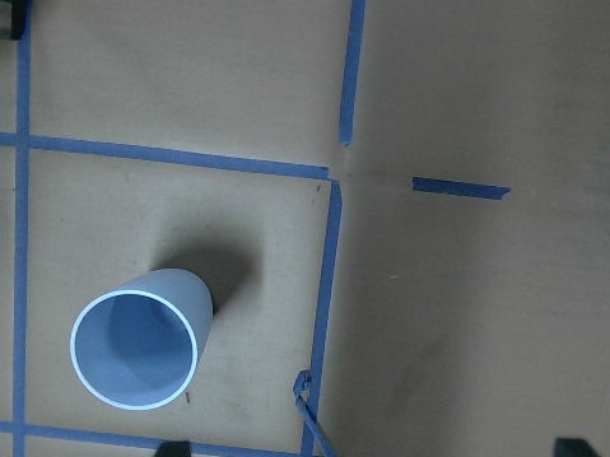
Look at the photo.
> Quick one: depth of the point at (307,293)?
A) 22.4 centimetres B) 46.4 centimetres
B
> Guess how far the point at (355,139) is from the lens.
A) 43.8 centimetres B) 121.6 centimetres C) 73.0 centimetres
A
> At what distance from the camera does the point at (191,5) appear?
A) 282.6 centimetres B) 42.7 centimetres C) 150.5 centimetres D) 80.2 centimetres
B
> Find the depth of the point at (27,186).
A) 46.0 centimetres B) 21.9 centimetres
A
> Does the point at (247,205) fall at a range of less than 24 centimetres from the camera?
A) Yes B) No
B
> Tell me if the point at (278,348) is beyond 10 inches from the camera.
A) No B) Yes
B
